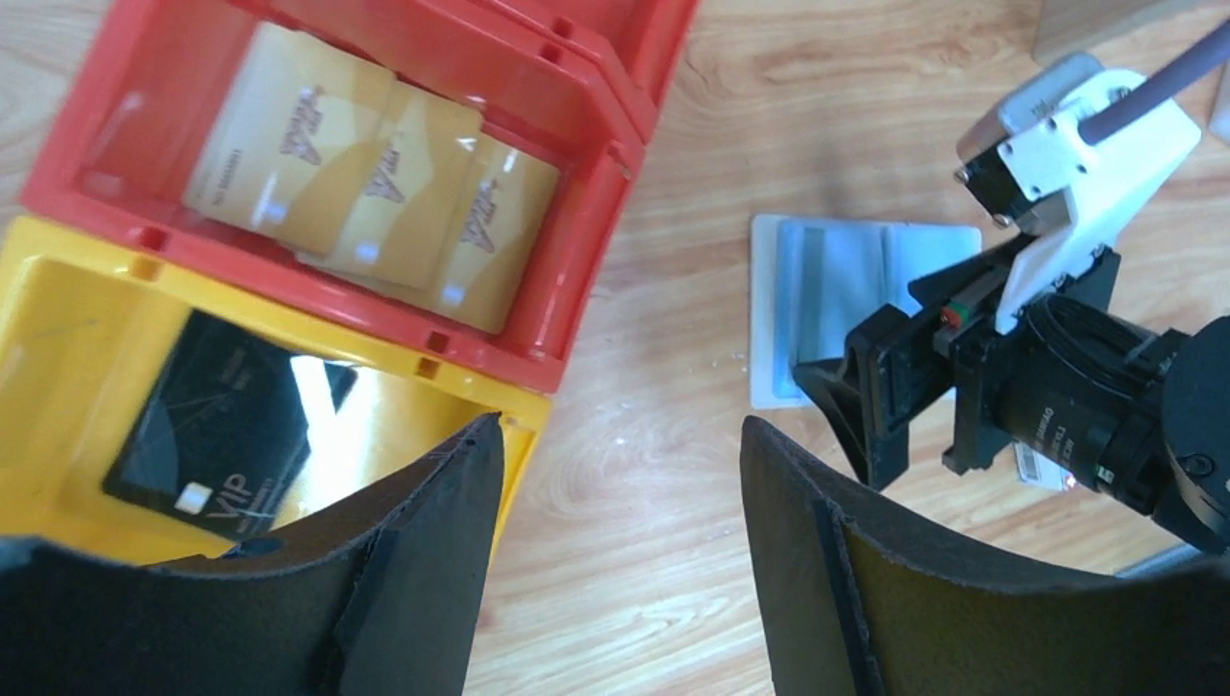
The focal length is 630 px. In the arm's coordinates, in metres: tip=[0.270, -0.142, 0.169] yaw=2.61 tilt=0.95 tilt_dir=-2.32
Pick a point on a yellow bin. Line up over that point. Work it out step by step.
Yellow bin: at (58, 334)
Spot straight below the gripper: (539, 401)
Error right in the picture ≈ -0.162 m
Error up in the picture ≈ 0.023 m
Picture right, in the arm's axes = (cos(yaw), sin(yaw)) = (cos(2.61), sin(2.61)) = (-0.862, 0.507)
Picture up, in the arm's axes = (-sin(yaw), cos(yaw)) = (-0.507, -0.862)
Move = error right × picture right + error up × picture up = -0.162 × (-0.862, 0.507) + 0.023 × (-0.507, -0.862) = (0.128, -0.102) m
Target = tip + move = (0.270, -0.142) + (0.128, -0.102) = (0.398, -0.244) m
Distance to move = √(0.128² + (-0.102)²) = 0.164 m
Already lined up (within 0.02 m)? 0.164 ≥ 0.02, so no
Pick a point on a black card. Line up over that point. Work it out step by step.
Black card: at (218, 421)
Spot straight below the gripper: (539, 401)
Error right in the picture ≈ -0.128 m
Error up in the picture ≈ -0.010 m
Picture right, in the arm's axes = (cos(yaw), sin(yaw)) = (cos(2.61), sin(2.61)) = (-0.862, 0.507)
Picture up, in the arm's axes = (-sin(yaw), cos(yaw)) = (-0.507, -0.862)
Move = error right × picture right + error up × picture up = -0.128 × (-0.862, 0.507) + (-0.010) × (-0.507, -0.862) = (0.115, -0.056) m
Target = tip + move = (0.270, -0.142) + (0.115, -0.056) = (0.385, -0.198) m
Distance to move = √(0.115² + (-0.056)²) = 0.128 m
Already lined up (within 0.02 m)? 0.128 ≥ 0.02, so no
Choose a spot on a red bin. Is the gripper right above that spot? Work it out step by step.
Red bin: at (592, 232)
Spot straight below the gripper: (539, 401)
Error right in the picture ≈ 0.022 m
Error up in the picture ≈ 0.072 m
Picture right, in the arm's axes = (cos(yaw), sin(yaw)) = (cos(2.61), sin(2.61)) = (-0.862, 0.507)
Picture up, in the arm's axes = (-sin(yaw), cos(yaw)) = (-0.507, -0.862)
Move = error right × picture right + error up × picture up = 0.022 × (-0.862, 0.507) + 0.072 × (-0.507, -0.862) = (-0.055, -0.051) m
Target = tip + move = (0.270, -0.142) + (-0.055, -0.051) = (0.215, -0.193) m
Distance to move = √((-0.055)² + (-0.051)²) = 0.075 m
Lined up (within 0.02 m)? 0.075 ≥ 0.02, so no
